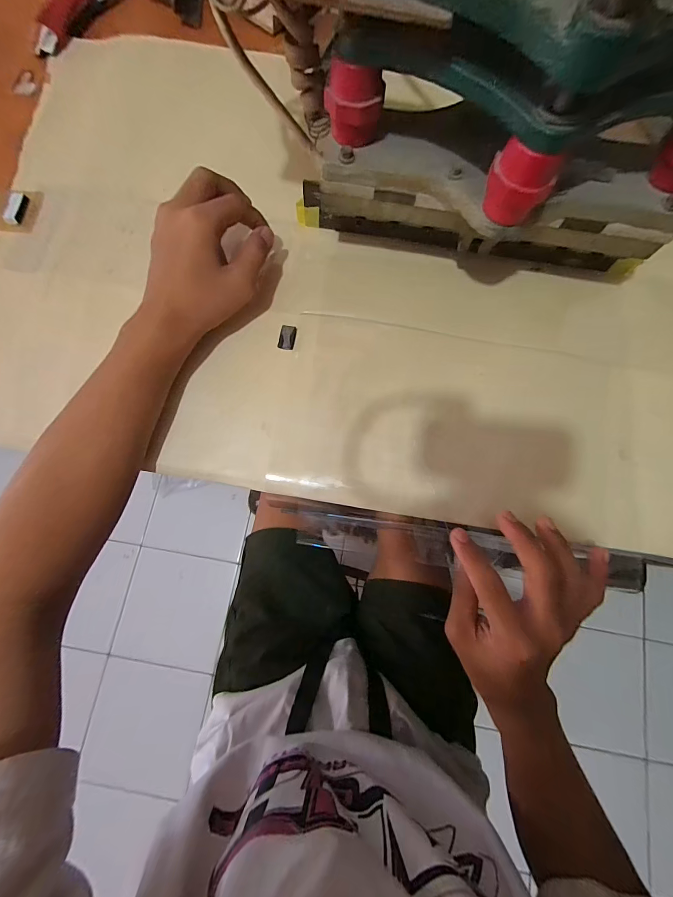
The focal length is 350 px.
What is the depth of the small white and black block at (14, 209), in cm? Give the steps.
Edges: (22, 193), (10, 225)
Real size: about 3.2 cm
Apparent size = sqrt((22 - 10)^2 + (225 - 193)^2) = 34 px
Depth = focal length * real size / apparent size = 350 * 3.2 / 34 = 32.9 cm
